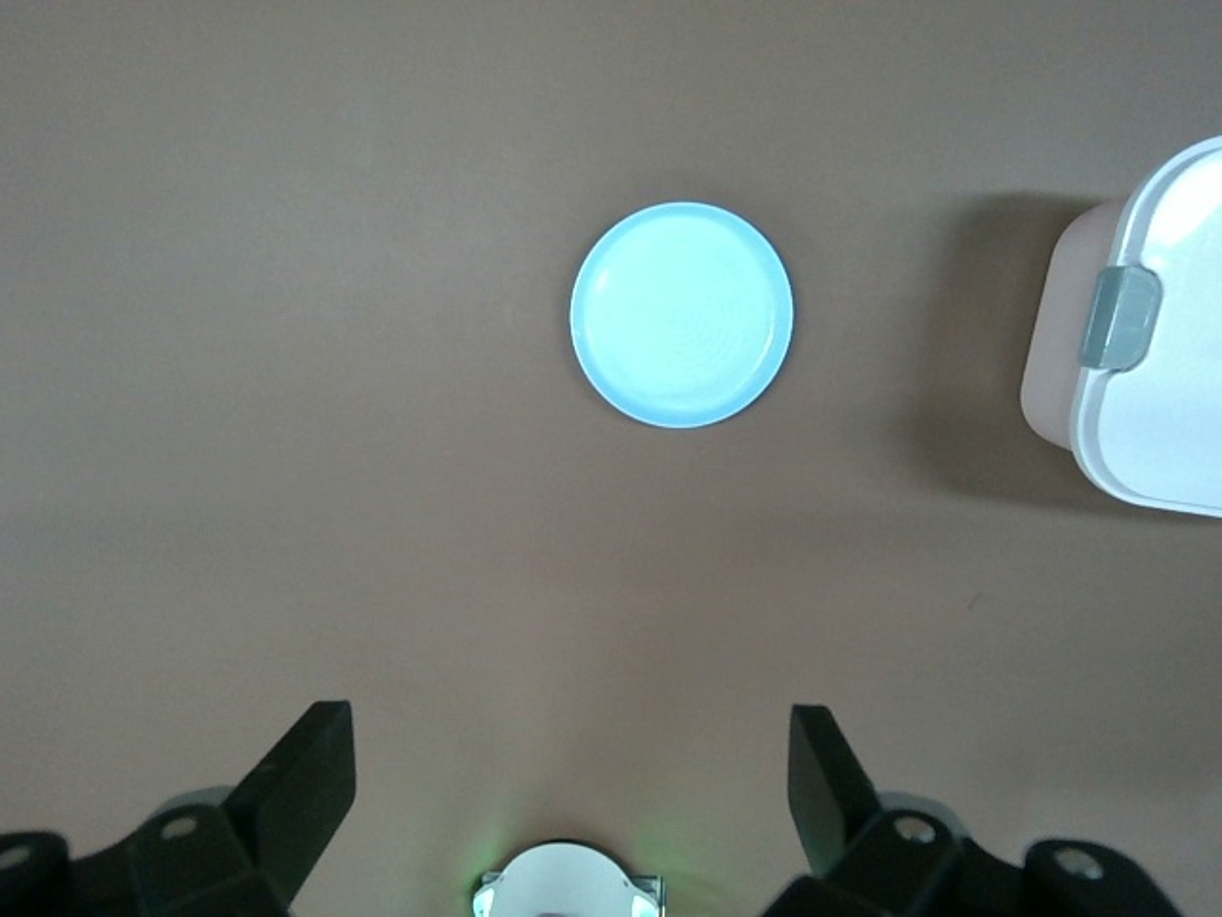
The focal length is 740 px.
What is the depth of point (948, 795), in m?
0.716
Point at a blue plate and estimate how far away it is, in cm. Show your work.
Location: (680, 319)
Endpoints: (681, 203), (681, 426)
Size in pixels = 426 − 203 = 223 px
True size ≈ 18.4 cm
Distance from the camera = focal length × true size / size in pixels = 740 × 18.4 / 223 = 61.1 cm
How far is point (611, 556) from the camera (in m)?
0.683
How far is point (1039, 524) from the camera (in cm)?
65.5
